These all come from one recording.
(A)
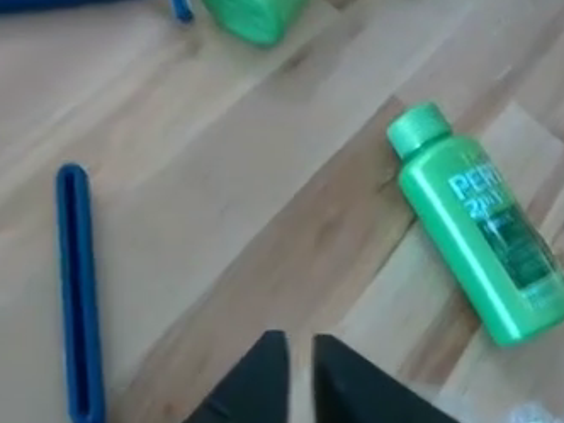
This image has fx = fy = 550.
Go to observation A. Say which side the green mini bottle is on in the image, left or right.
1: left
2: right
2
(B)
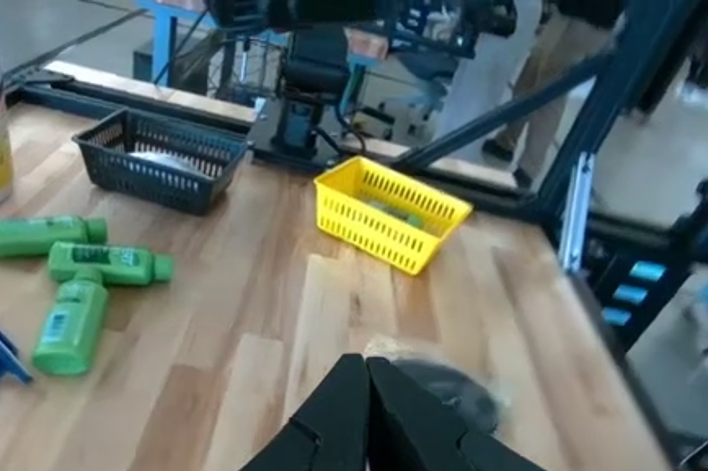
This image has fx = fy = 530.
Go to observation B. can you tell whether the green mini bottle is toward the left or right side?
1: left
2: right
1
